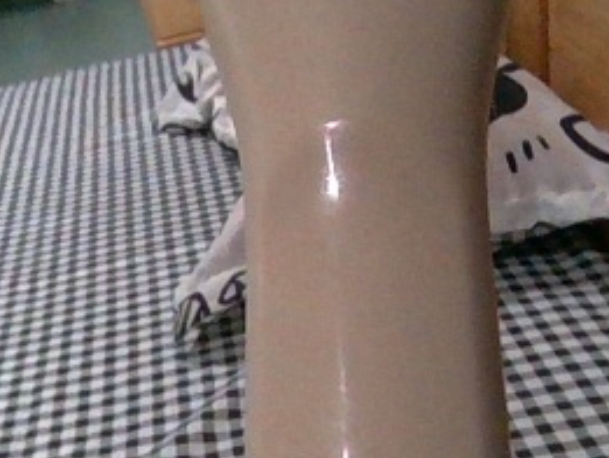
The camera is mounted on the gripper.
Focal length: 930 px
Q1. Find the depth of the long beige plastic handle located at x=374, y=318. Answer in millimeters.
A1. ~78 millimeters

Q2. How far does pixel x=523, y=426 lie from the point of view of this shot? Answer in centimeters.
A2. ~63 centimeters

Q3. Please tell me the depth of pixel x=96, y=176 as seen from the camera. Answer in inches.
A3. ~43 inches

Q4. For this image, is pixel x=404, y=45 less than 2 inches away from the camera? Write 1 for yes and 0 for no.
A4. 0

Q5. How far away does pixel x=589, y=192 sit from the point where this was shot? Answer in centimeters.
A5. ~73 centimeters

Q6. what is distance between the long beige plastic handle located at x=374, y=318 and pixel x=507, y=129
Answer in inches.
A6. ~28 inches

